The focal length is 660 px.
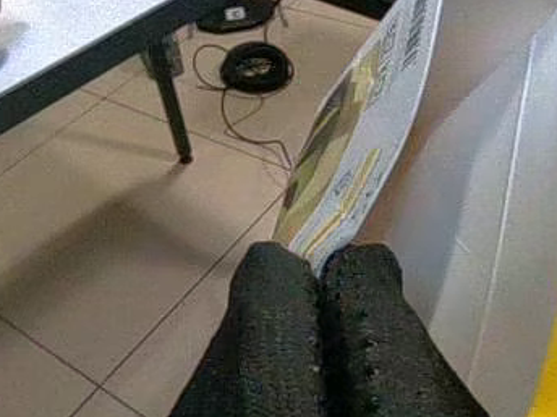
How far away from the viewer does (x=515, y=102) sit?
0.389ft

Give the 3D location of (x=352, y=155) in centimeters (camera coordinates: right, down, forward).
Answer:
(1.3, -0.9, 11.9)

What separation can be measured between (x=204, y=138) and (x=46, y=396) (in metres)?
0.592

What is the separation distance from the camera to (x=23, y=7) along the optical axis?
0.296 metres

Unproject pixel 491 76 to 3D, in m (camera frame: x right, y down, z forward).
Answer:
(0.041, -0.025, 0.127)

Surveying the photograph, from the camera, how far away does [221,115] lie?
1364mm

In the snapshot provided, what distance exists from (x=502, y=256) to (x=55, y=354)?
98.6cm

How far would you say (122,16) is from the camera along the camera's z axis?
11.03 inches

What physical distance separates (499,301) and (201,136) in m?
1.246

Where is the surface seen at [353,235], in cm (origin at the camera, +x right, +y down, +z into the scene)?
(1.1, 0.4, 9.5)

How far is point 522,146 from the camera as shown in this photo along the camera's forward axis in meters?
0.110

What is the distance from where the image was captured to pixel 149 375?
952 millimetres

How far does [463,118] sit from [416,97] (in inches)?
1.16

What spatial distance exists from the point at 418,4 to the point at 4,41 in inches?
8.32

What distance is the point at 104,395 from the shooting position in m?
0.933

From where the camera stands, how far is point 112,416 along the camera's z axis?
0.911 metres

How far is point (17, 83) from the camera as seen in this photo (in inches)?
9.89
